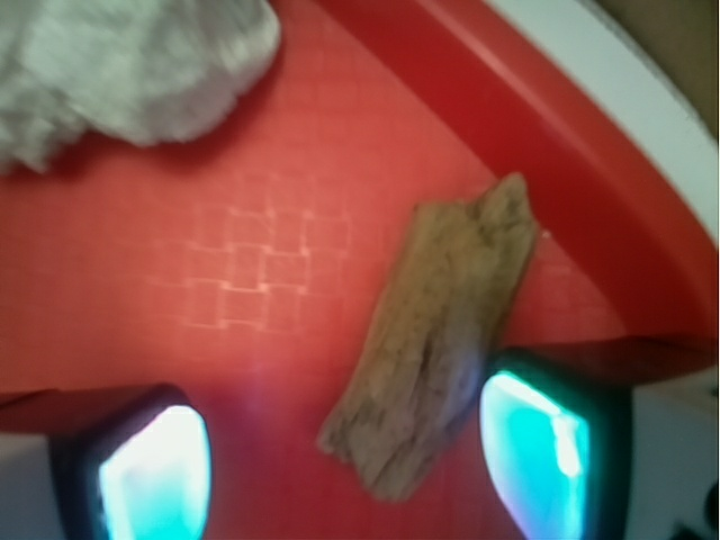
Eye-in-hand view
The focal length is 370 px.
[request] From where this photo was taken, how far away is the wood chip at pixel (433, 342), in mm?
[reply] 61
[request] need distance the spot at (459, 109) to the wood chip at pixel (433, 342)
I need it in mm.
[reply] 49
[request] Estimate how far from the lens the spot at (451, 465) is. I need it in mm.
[reply] 74
